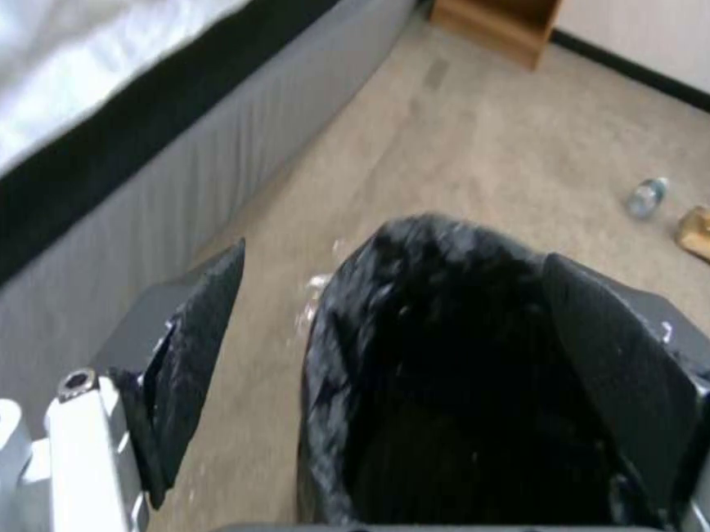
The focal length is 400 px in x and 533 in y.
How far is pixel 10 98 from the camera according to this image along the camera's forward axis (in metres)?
0.247

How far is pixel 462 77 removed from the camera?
1216 millimetres

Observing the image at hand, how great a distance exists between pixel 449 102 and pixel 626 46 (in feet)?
2.997

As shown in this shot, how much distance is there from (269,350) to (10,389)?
0.930 ft

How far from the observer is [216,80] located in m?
0.509

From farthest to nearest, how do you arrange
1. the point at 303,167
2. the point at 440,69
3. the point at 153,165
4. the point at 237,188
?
1. the point at 440,69
2. the point at 303,167
3. the point at 237,188
4. the point at 153,165

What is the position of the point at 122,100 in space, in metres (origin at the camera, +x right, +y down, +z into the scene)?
(-0.215, -0.115, 0.372)

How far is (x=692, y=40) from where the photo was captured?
4.631 ft

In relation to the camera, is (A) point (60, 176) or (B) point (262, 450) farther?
(B) point (262, 450)

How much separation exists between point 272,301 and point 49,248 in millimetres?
312

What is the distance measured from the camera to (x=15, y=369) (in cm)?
36.2

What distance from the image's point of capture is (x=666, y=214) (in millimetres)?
1003

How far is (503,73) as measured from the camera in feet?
4.265

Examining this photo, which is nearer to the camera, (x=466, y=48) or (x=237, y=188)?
(x=237, y=188)

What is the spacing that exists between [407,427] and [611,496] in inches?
7.08

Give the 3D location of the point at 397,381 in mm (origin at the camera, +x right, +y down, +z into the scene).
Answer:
(40, 81, 377)

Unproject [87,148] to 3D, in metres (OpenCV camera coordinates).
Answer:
(-0.235, -0.077, 0.353)

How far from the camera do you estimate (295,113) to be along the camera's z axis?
75.5 cm

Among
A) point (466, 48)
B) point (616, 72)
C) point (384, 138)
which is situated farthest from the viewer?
point (616, 72)

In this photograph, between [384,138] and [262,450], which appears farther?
[384,138]

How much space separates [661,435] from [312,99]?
77.9 cm

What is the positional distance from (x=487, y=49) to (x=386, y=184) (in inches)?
31.90

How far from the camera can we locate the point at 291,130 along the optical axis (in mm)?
767
